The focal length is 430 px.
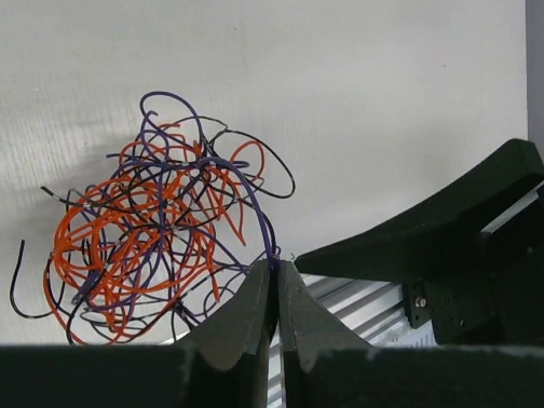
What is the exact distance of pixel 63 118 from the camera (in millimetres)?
270

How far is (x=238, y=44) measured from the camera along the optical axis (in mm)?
341

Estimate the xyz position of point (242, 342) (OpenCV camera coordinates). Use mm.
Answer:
(-6, 25, 76)

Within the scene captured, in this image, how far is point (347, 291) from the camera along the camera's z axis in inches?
17.27

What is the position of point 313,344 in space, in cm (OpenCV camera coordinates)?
(0.7, 2.5, 7.4)

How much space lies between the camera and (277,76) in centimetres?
36.6

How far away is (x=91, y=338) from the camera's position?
0.949 ft

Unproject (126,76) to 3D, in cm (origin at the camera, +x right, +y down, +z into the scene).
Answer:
(-10.2, -8.8, 29.2)

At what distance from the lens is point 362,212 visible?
440 millimetres

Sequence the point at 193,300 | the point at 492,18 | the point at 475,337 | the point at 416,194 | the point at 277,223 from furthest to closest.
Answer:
1. the point at 492,18
2. the point at 416,194
3. the point at 277,223
4. the point at 193,300
5. the point at 475,337

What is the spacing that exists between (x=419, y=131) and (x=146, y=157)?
1.063 feet

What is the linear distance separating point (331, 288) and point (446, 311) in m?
0.22

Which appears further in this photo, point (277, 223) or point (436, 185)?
point (436, 185)

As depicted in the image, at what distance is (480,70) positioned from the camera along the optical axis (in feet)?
1.84

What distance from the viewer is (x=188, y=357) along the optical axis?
33mm

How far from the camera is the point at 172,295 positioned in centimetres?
31.4

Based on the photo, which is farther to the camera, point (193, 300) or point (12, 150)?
point (193, 300)

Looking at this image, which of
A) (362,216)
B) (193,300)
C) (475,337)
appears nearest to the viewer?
(475,337)

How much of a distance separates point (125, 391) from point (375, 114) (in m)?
0.44

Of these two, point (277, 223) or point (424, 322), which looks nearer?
point (277, 223)

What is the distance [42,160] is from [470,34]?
0.52 m

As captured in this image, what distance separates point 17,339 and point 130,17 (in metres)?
0.23

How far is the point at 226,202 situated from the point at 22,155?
0.15 meters
